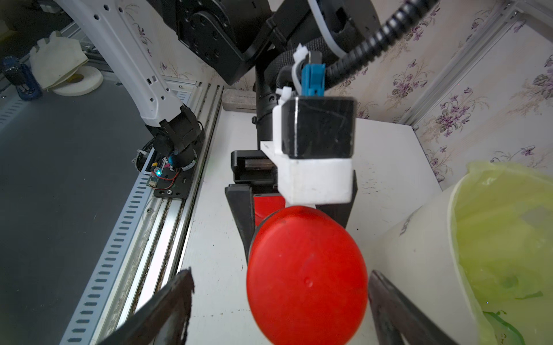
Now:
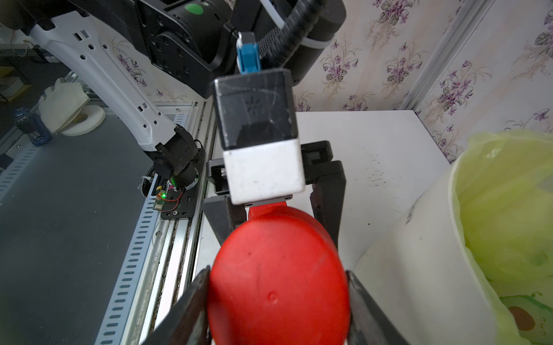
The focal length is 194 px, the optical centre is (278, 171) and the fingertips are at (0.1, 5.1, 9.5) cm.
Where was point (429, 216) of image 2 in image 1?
[426, 231]
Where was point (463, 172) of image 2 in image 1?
[461, 195]
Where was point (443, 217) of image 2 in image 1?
[440, 234]
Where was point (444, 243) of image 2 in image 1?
[438, 258]
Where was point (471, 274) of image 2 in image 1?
[462, 290]
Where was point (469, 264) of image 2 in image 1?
[460, 281]
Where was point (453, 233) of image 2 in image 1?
[449, 251]
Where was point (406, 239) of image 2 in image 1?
[399, 249]
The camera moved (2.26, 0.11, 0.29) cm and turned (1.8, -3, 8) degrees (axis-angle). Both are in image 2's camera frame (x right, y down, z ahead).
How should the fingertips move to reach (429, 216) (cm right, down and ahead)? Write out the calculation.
Match in image 1: (426, 231)
Lens distortion: small
Corrected for the turn = (426, 231) rotated by (-1.8, 3, -8) degrees = (452, 217)
Disparity in x = 452 − 429 = 23 px
Pixels from centre = 452 − 278 = 174 px
Depth = (focal length × move right − pixels from centre × move ahead) ÷ disparity = (194 × 2.26 − 174 × 0.29) ÷ 23 = (438.44 − 50.46) ÷ 23 = 387.98 ÷ 23 = 16.9 cm
Right of the camera ≈ 13.2 cm
Down from the camera ≈ 3.7 cm
Offset = (right, down, depth) − fingertips = (13.2, 3.7, 16.9) − (0.1, 5.1, 9.5) = (13.1, -1.4, 7.4) cm
Between the fingers? no
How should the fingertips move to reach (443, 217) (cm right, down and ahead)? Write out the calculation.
Match in image 1: (440, 234)
Lens distortion: small
Corrected for the turn = (440, 234) rotated by (-1.8, 3, -8) degrees = (468, 219)
Disparity in x = 468 − 443 = 25 px
Pixels from centre = 468 − 278 = 190 px
Depth = (focal length × move right − pixels from centre × move ahead) ÷ disparity = (194 × 2.26 − 190 × 0.29) ÷ 25 = (438.44 − 55.1) ÷ 25 = 383.34 ÷ 25 = 15.3 cm
Right of the camera ≈ 13.0 cm
Down from the camera ≈ 3.4 cm
Offset = (right, down, depth) − fingertips = (13.0, 3.4, 15.3) − (0.1, 5.1, 9.5) = (12.9, -1.7, 5.8) cm
Between the fingers? no
